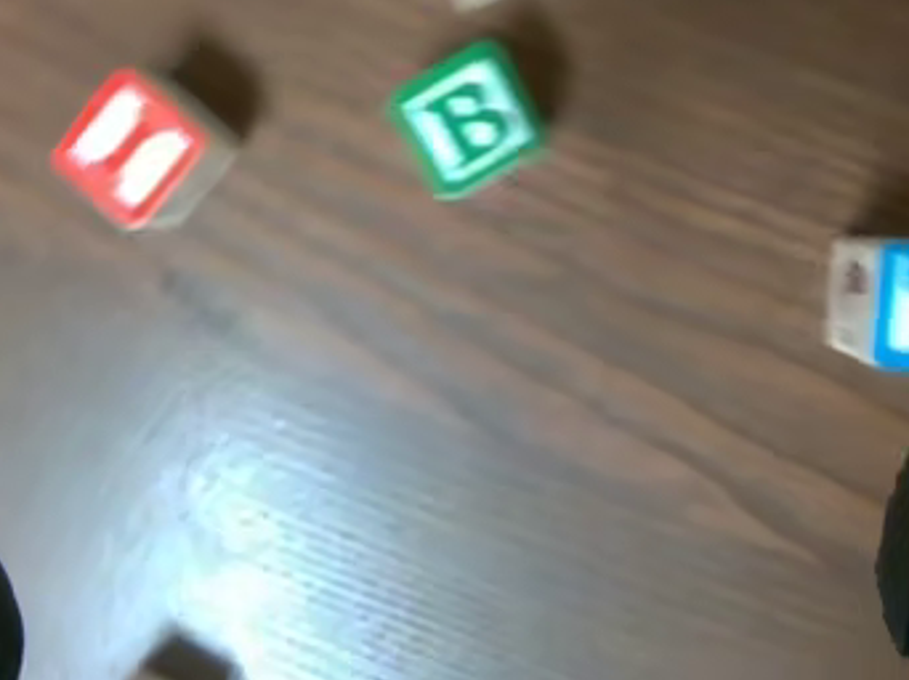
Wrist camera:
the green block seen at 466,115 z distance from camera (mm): 208
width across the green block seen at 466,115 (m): 0.03
